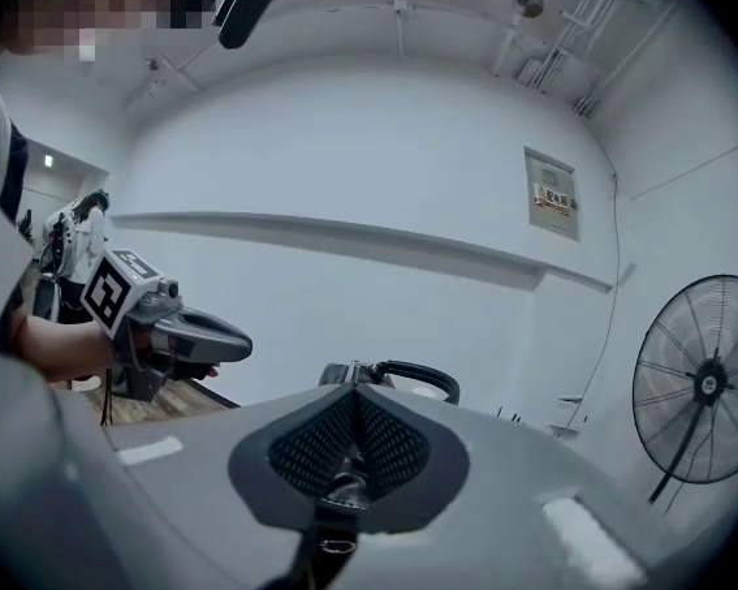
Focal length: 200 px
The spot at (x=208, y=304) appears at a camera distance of 116.0 centimeters.
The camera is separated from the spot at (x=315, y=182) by 99.3 centimeters.
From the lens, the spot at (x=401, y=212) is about 96.1 centimeters away.
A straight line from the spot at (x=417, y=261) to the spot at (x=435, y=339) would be 45.6 centimeters long.
